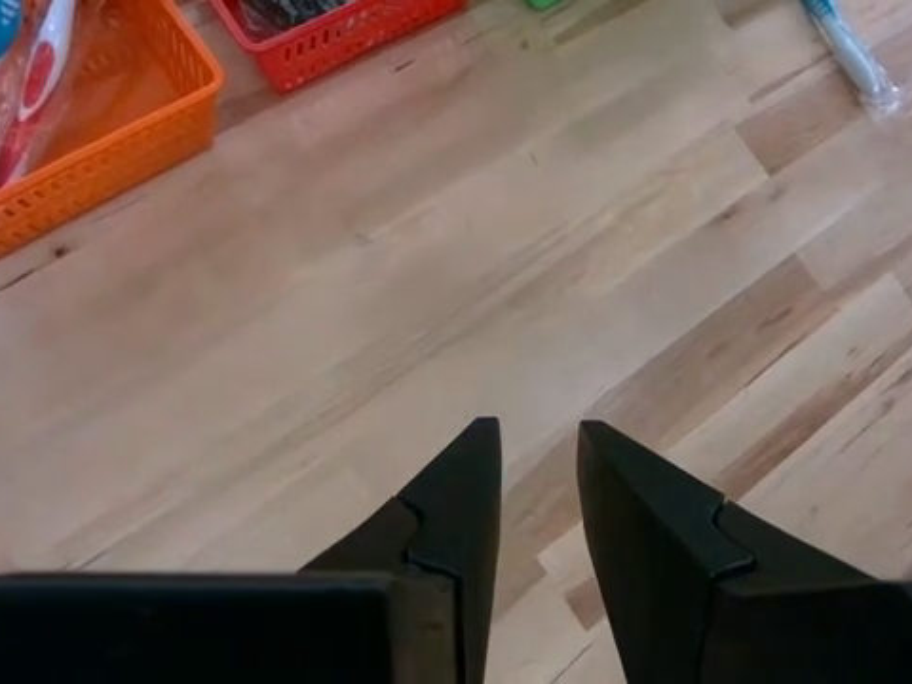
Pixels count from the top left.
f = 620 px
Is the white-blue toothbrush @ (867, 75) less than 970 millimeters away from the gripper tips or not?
yes
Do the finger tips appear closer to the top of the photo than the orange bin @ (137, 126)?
No.
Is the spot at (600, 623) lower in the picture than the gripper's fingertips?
Yes.
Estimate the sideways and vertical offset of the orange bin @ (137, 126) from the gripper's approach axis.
It's 15.3 centimeters to the left and 5.5 centimeters up.
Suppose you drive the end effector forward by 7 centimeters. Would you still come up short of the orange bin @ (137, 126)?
yes
